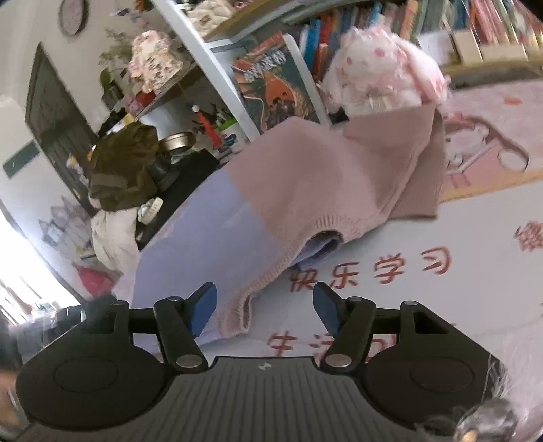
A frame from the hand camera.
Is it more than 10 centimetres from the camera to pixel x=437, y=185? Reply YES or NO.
YES
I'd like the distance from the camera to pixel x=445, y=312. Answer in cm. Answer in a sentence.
In camera coordinates, pixel x=445, y=312 has a depth of 11.8 centimetres.
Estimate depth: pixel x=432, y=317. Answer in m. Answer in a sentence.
Relative to the camera, pixel x=432, y=317 sits at a depth of 0.070 metres.
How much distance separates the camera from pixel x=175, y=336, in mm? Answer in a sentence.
The distance between the lens and pixel x=175, y=336 is 66 millimetres.
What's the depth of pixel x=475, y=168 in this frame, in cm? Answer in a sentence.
Looking through the camera, pixel x=475, y=168 is about 18.2 centimetres away.
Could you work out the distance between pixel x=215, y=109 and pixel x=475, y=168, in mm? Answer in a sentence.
Pixel x=475, y=168 lies at a distance from pixel x=215, y=109 of about 855 millimetres.
